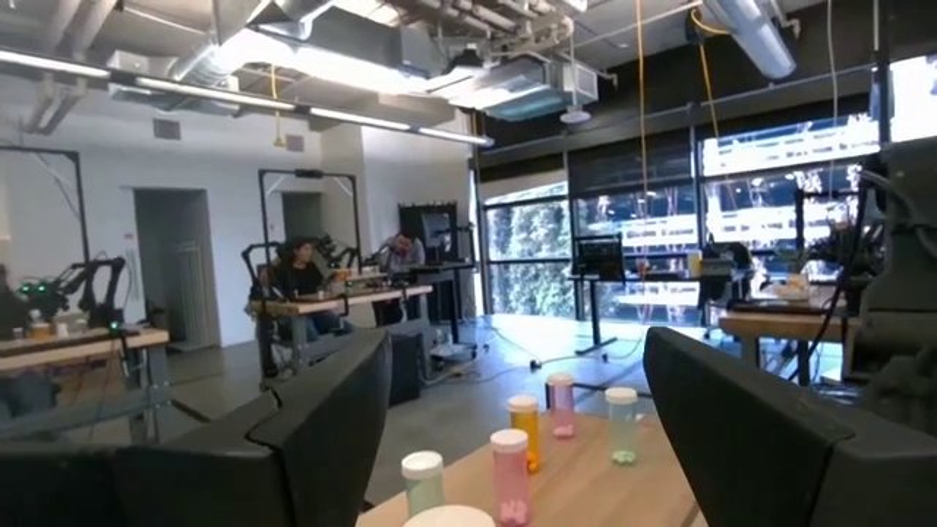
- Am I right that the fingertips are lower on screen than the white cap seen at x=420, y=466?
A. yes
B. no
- B. no
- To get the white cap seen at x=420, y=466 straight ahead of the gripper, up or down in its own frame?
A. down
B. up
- A. down
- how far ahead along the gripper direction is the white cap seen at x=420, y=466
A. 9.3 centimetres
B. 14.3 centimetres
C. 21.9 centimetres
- B. 14.3 centimetres
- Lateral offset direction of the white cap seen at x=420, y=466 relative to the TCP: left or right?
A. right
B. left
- B. left
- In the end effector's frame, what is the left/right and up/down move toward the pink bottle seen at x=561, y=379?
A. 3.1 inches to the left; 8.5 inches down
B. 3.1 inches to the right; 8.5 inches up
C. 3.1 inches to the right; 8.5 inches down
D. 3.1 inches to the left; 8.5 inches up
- C. 3.1 inches to the right; 8.5 inches down
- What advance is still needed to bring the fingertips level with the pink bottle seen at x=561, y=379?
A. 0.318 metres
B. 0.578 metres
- A. 0.318 metres
